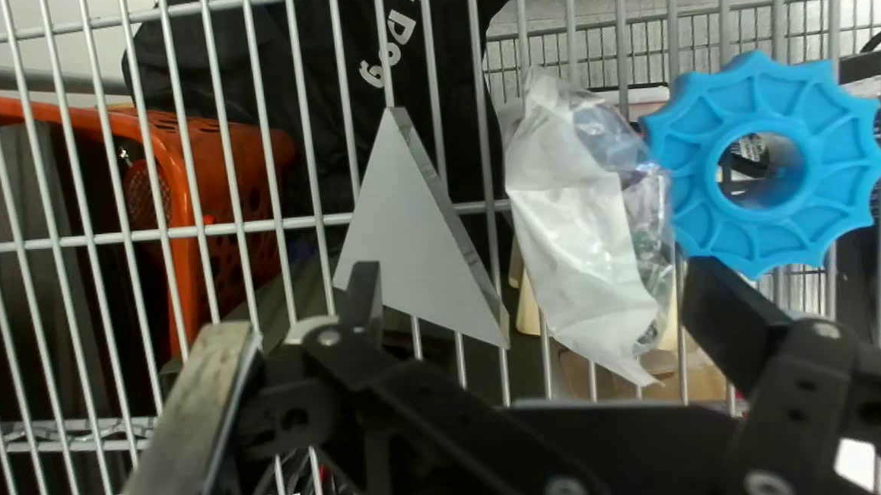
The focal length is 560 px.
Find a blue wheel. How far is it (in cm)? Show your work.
Position in the image: (685, 171)
Opposite edges: (742, 54), (805, 264)
Apparent size = sqrt((805 - 742)**2 + (264 - 54)**2) = 219 px
Physical size ~ 8.0 cm
Depth = focal length * physical size / apparent size = 560 * 8.0 / 219 = 20.5 cm
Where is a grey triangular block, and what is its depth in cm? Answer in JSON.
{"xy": [411, 230], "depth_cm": 22.2}
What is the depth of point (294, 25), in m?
0.256
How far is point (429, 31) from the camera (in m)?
0.247
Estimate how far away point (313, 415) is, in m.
0.115
